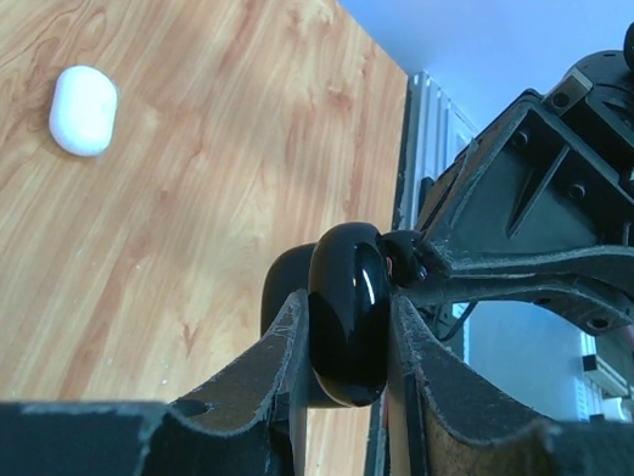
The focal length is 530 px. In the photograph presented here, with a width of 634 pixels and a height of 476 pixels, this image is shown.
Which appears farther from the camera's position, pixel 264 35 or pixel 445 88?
pixel 445 88

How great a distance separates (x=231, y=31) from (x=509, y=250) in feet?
1.46

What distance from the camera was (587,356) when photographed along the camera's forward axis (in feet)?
3.02

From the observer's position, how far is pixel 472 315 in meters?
0.69

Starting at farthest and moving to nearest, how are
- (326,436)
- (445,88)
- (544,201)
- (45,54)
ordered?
(445,88), (326,436), (45,54), (544,201)

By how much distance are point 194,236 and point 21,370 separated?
15.4cm

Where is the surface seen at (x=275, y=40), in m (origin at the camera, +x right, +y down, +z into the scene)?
(-0.044, -0.215, 0.579)

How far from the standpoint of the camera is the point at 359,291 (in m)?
0.14

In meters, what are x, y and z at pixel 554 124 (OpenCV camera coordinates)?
(0.087, -0.041, 0.186)

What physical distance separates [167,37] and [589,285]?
41.2cm

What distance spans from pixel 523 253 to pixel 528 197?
0.02 metres

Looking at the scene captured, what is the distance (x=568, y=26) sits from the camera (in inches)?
28.27

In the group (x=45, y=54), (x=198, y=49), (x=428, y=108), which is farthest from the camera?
(x=428, y=108)

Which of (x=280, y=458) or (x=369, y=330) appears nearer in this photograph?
(x=280, y=458)

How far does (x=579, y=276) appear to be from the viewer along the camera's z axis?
0.19m

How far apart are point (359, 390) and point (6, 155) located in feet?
1.01

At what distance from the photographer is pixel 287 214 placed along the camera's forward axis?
50.8cm

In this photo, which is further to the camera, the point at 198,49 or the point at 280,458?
the point at 198,49

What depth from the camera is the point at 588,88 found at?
7.24 inches

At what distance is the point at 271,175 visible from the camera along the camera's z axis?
1.670ft

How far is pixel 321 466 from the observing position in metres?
0.44

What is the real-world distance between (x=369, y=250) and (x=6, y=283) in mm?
265

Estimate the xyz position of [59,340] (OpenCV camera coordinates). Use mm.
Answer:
(-157, 63, 333)
